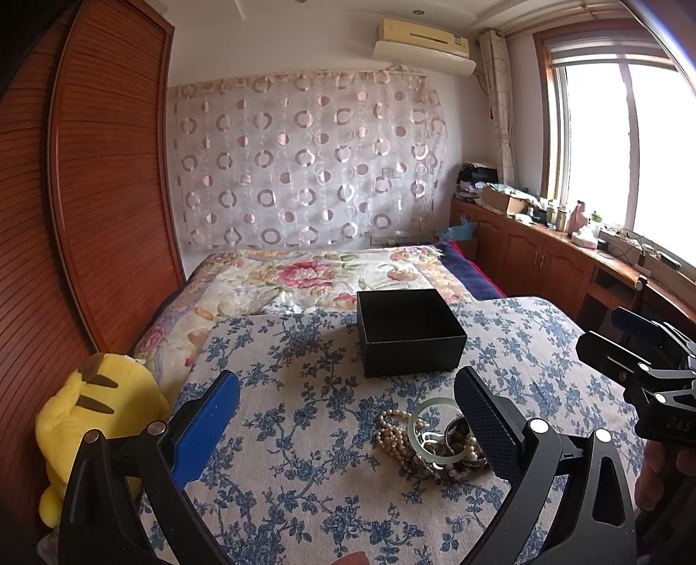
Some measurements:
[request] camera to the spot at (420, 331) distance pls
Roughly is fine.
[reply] It's about 0.39 m away.
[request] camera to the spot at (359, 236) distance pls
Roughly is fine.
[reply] It's about 2.24 m away.
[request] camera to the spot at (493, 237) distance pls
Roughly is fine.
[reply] It's about 1.71 m away.
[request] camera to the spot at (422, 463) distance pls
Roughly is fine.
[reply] It's about 0.20 m away.
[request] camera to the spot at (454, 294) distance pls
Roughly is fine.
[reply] It's about 1.09 m away.
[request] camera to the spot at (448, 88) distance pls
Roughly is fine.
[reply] It's about 1.70 m away.
